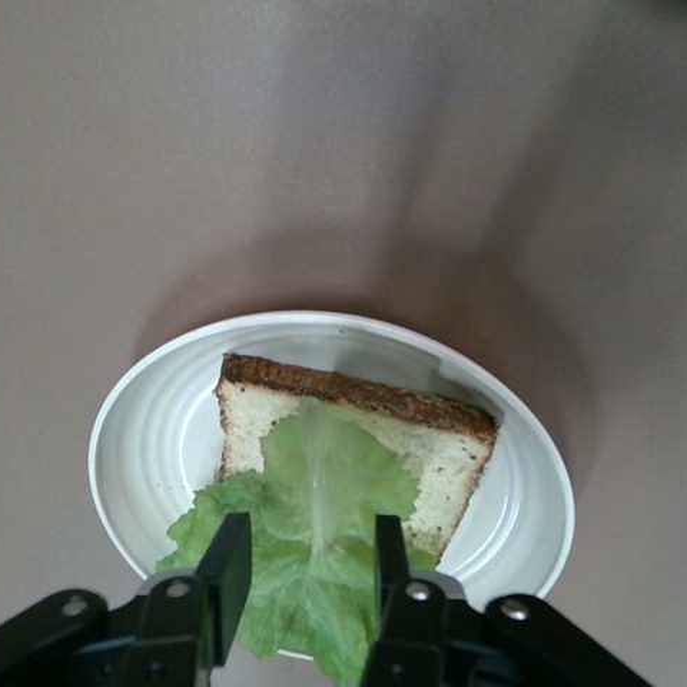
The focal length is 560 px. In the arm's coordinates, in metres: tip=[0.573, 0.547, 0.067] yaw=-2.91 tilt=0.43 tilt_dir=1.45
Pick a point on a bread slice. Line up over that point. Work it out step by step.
Bread slice: at (371, 430)
Where the gripper would land: (320, 526)
Error right in the picture ≈ 0.009 m
Error up in the picture ≈ 0.001 m
Picture right, in the arm's axes = (cos(yaw), sin(yaw)) = (cos(-2.91), sin(-2.91)) = (-0.973, -0.230)
Picture up, in the arm's axes = (-sin(yaw), cos(yaw)) = (0.230, -0.973)
Move = error right × picture right + error up × picture up = 0.009 × (-0.973, -0.230) + 0.001 × (0.230, -0.973) = (-0.009, -0.003) m
Goal = tip + move = (0.573, 0.547) + (-0.009, -0.003) = (0.564, 0.544) m
Distance to move = √((-0.009)² + (-0.003)²) = 0.009 m
Already lined up (within 0.02 m)? 0.009 < 0.02, so yes
